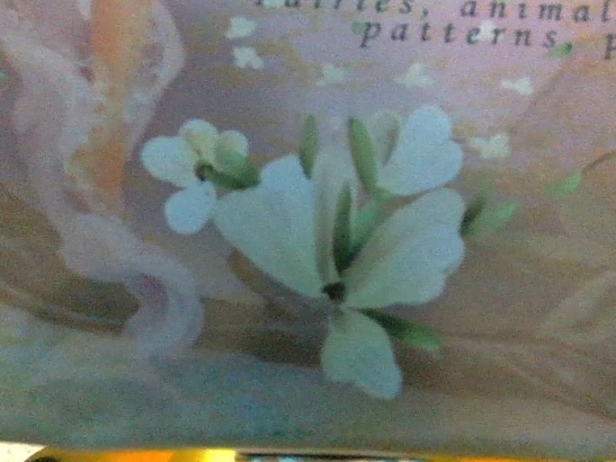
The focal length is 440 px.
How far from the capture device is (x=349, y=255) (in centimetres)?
6.1

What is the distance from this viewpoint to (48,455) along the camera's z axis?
0.064 m

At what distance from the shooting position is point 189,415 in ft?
0.195

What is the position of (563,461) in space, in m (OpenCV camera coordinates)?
(0.036, 0.032, 0.060)

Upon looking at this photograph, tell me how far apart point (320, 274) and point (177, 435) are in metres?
0.030

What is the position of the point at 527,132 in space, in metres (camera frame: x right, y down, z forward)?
(0.030, -0.014, 0.061)

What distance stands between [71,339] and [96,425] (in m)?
0.012

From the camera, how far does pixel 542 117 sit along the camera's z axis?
6.1 centimetres

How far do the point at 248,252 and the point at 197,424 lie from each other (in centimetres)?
2.5

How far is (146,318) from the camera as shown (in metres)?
0.061

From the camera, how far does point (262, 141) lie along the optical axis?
62 millimetres

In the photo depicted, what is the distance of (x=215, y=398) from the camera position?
6.0 centimetres

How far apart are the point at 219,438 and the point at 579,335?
0.167ft

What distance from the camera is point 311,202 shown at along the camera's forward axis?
0.061 meters

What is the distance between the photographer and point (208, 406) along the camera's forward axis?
60 millimetres

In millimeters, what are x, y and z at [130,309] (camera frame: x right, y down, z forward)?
(-25, 11, 61)

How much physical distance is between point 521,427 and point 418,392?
0.046ft
